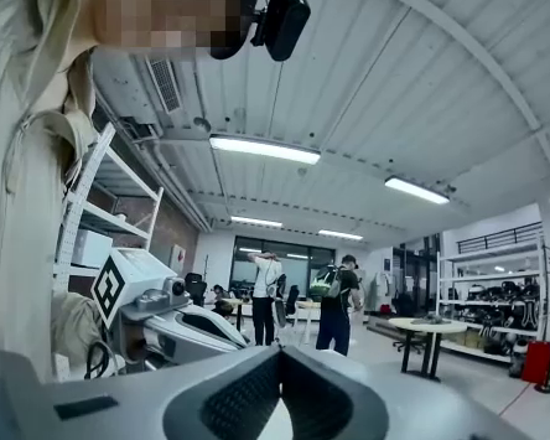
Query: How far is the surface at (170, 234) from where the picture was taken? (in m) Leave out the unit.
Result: 3.619
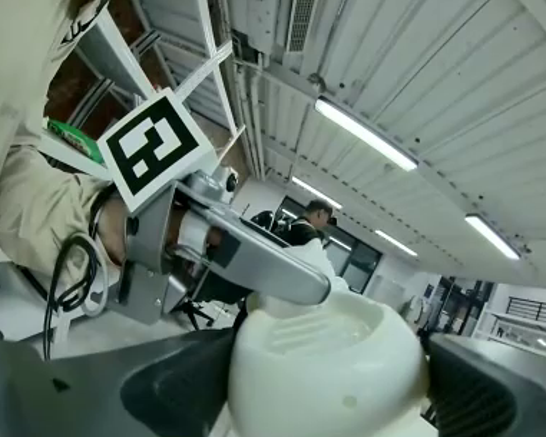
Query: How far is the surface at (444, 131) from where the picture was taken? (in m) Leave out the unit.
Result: 1.601
